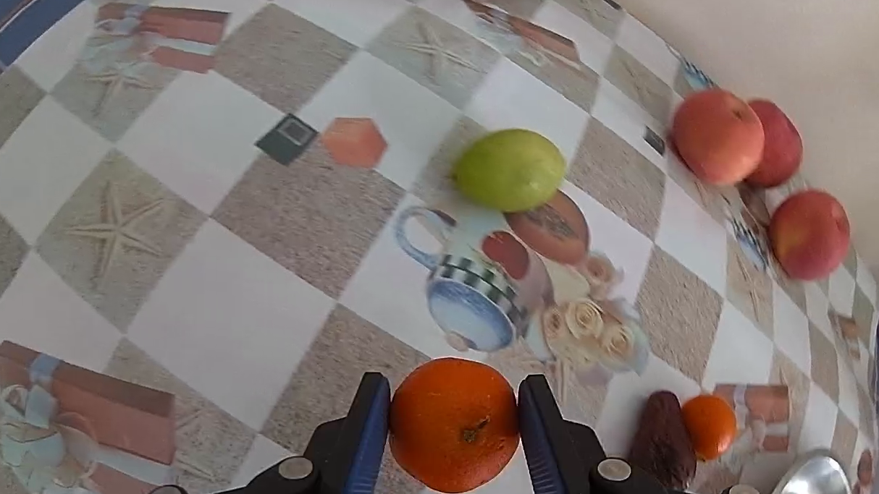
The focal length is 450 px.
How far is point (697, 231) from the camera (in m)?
0.27
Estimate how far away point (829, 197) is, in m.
0.27
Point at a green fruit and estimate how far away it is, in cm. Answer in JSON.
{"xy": [511, 171], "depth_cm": 19.2}
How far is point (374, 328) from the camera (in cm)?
18.1
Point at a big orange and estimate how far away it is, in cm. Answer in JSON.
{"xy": [455, 409], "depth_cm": 11.0}
